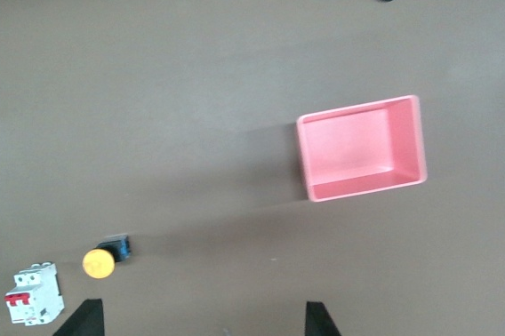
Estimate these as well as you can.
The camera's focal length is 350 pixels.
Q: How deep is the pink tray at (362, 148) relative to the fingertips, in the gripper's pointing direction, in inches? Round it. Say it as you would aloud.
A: Thirteen inches.
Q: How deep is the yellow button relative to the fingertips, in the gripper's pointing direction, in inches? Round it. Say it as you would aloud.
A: Eleven inches.
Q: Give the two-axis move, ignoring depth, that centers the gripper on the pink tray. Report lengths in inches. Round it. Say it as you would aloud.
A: Right by eight inches, up by three inches.
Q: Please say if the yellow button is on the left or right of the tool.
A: Left.
